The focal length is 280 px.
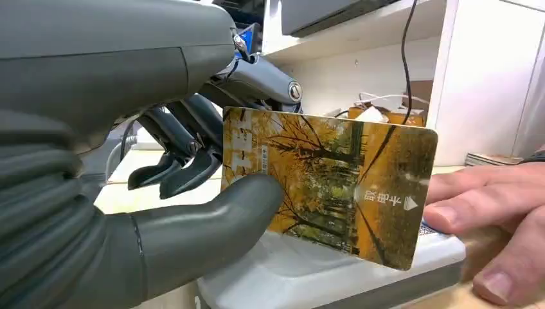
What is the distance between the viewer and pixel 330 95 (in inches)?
37.32

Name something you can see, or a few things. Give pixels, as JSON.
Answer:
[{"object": "card", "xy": [328, 183]}, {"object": "white sensor", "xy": [335, 273]}]
